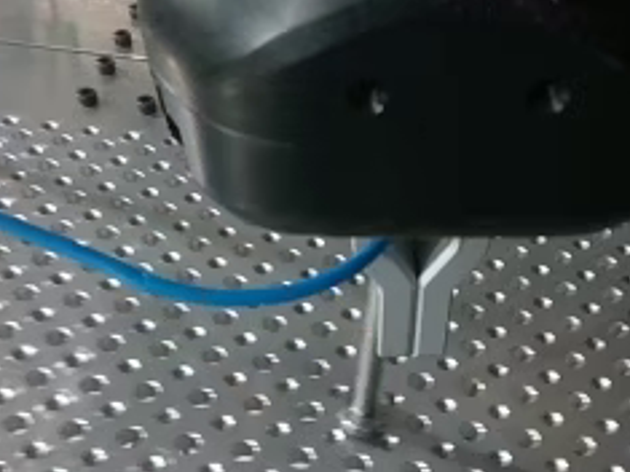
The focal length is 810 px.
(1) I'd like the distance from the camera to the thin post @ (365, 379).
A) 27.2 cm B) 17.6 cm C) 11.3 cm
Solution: A)
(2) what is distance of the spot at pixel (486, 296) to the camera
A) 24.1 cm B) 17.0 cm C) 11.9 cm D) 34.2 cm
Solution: D)
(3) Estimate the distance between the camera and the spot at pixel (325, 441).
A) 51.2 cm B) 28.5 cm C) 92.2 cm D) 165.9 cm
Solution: B)
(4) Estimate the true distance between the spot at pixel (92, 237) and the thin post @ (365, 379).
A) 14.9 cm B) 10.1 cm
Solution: A)
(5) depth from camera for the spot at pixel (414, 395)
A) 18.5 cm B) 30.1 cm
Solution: B)
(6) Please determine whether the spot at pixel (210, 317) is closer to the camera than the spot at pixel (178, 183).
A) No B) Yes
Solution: B)
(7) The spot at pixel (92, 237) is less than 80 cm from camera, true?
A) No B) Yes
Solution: B)
